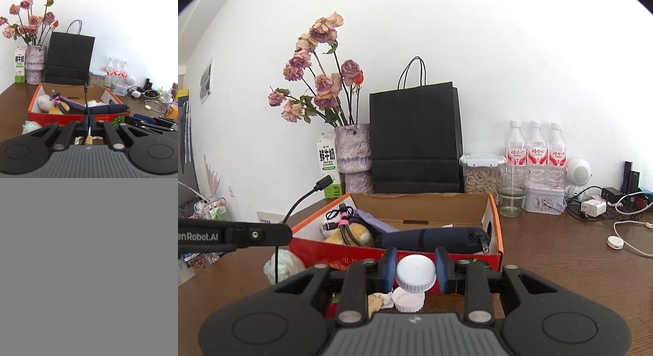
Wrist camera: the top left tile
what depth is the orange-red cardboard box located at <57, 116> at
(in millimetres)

Its depth is about 261 millimetres.

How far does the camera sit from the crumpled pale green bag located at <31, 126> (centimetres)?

21.5 centimetres, roughly.

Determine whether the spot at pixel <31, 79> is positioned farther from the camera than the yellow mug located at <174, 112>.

Yep.

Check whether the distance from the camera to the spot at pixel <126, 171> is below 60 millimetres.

Yep.

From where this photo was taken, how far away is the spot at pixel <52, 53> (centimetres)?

Somewhere near 53.0 centimetres.

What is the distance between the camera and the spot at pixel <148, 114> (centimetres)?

It's 49.1 centimetres away.

